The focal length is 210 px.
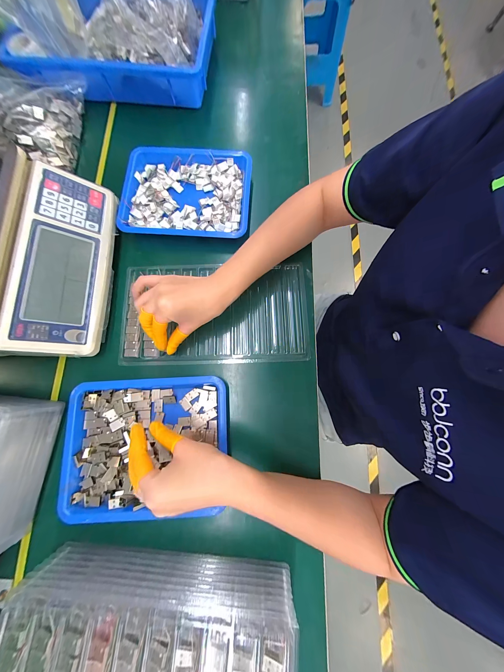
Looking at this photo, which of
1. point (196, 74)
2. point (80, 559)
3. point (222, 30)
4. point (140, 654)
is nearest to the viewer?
point (140, 654)

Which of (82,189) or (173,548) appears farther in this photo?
(82,189)

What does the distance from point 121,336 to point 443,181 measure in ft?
1.418

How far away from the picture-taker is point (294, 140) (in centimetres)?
42.1

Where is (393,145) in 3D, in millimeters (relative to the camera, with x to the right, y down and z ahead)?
(151, -203, 228)

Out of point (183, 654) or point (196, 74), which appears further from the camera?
point (196, 74)

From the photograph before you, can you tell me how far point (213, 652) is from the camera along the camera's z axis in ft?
0.676

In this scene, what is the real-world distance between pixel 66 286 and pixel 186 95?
0.426m

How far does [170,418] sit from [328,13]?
2.292 m

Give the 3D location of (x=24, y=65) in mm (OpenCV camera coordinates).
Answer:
(-414, -491, 388)

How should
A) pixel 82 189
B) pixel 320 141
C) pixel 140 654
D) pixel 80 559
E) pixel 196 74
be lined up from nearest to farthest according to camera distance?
pixel 140 654
pixel 80 559
pixel 82 189
pixel 196 74
pixel 320 141

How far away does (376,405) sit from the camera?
257 mm

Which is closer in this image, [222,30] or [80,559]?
[80,559]

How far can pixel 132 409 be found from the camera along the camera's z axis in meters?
0.307

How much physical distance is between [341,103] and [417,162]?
1.807m

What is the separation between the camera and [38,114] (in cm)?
37.0

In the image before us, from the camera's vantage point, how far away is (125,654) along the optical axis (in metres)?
0.207

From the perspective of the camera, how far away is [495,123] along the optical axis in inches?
6.24

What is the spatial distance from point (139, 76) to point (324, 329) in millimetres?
594

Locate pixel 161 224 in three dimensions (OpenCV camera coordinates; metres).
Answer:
(-0.157, -0.193, 0.371)

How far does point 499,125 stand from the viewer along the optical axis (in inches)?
6.16

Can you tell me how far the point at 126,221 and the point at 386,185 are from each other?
388mm

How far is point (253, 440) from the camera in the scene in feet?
1.070
